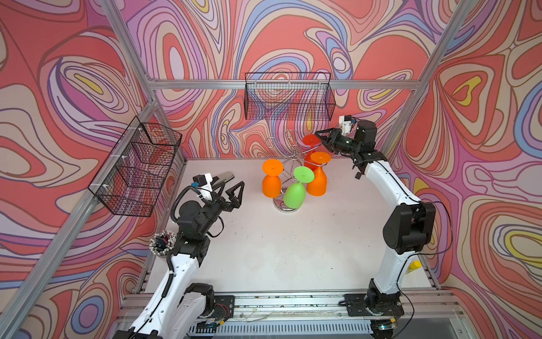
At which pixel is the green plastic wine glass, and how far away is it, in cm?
(294, 197), 79.4 cm
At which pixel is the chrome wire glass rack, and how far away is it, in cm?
(288, 140), 119.9 cm
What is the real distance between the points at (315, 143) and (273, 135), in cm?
38.7
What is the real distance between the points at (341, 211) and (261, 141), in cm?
57.9
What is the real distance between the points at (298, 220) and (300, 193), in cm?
25.0
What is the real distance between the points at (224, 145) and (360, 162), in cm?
79.1
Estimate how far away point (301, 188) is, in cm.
77.5
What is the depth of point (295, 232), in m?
0.94
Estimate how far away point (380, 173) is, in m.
0.61
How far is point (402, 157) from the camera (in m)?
1.08
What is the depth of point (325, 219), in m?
0.99
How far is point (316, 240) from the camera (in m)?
0.91
